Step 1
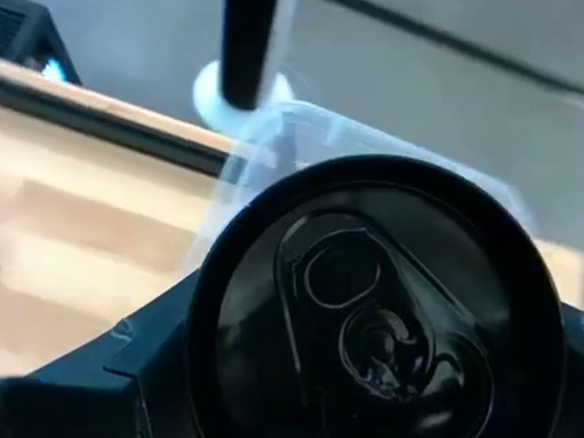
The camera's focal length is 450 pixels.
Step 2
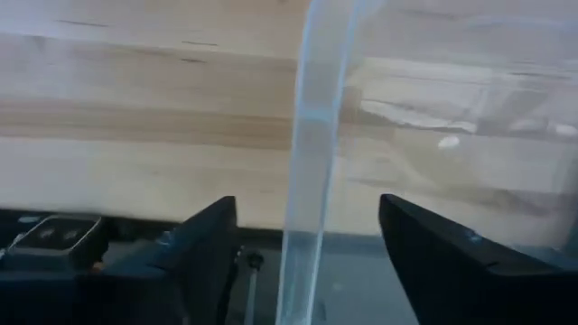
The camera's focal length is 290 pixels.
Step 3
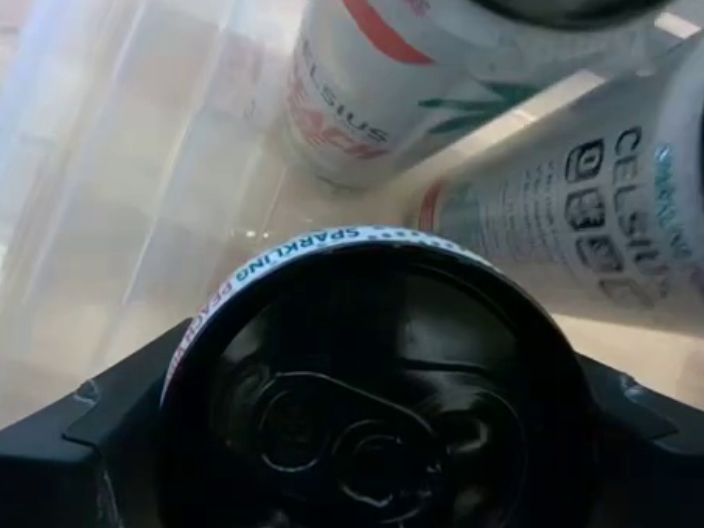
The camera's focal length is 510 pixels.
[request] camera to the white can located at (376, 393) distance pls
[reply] 0.073 meters
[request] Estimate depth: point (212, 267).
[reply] 0.212 meters
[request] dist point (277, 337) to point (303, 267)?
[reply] 0.011 meters
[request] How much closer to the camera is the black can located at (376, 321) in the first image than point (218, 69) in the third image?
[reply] 0.136 meters
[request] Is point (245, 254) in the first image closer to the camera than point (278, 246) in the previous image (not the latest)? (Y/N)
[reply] Y
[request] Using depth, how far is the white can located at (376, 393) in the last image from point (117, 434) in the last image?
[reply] 0.035 meters
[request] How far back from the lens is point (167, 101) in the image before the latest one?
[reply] 0.224 meters
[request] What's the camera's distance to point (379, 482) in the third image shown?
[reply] 0.073 meters
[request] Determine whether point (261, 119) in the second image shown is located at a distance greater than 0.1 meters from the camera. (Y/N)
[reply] Y
